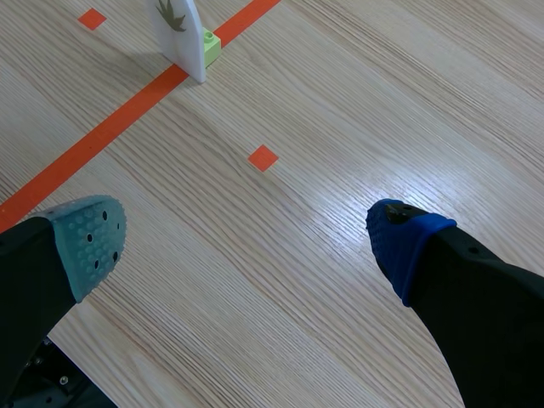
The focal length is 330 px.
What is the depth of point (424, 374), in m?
0.26
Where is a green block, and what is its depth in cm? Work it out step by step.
Pixel: (210, 44)
Edges: (211, 31), (212, 62)
Span in the image = √((212 − 211)² + (62 − 31)²) = 31 px
Actual span ≈ 2.7 cm
Distance = focal length × actual span ÷ span in the image = 330 × 2.7 ÷ 31 = 28.7 cm
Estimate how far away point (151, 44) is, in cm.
32.0
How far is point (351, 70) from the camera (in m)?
0.34
